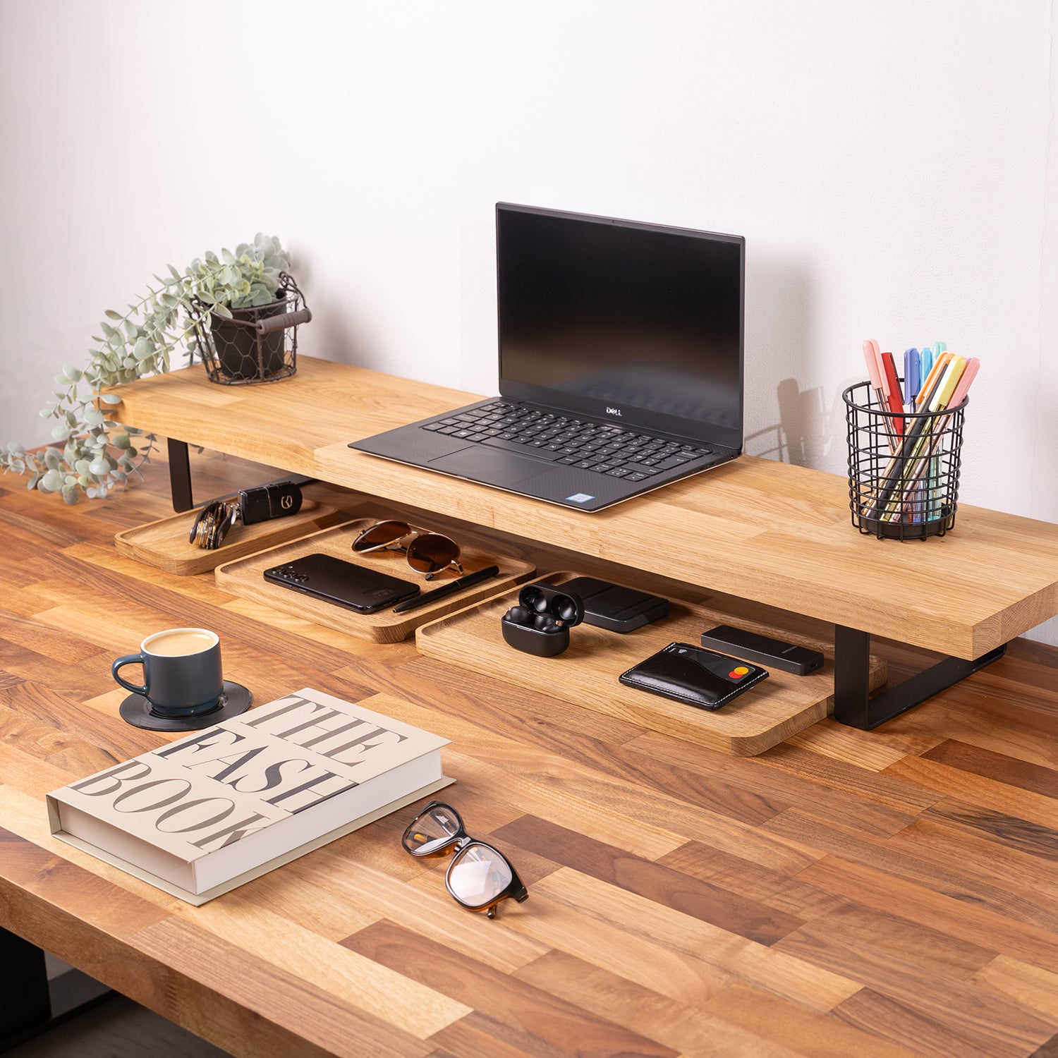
what is distance of the wire mesh pen holder @ <903, 467> to the camera
[m] Roughly is fine. Return JSON.
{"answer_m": 1.7}
Say the depth of the laptop keyboard. [m] Roughly is fine. Return JSON.
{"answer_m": 1.9}
Which is at a greater distance from the camera, the white hardcover book or pixel <446, 574>? Return JSON.
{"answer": "pixel <446, 574>"}
How far is the wooden desk organiser tray @ <628, 649> from me, looking through this camera? [m] Roughly is fine. Return JSON.
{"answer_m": 1.8}
Who's closer to the camera, the black laptop or pixel <817, 853>? Return JSON.
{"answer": "pixel <817, 853>"}
Estimate, in the real 3D scene, the distance from the white hardcover book @ <247, 793> to the black smartphone @ <342, 582>. [m] Roughly is fine. Return JSON.
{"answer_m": 0.4}
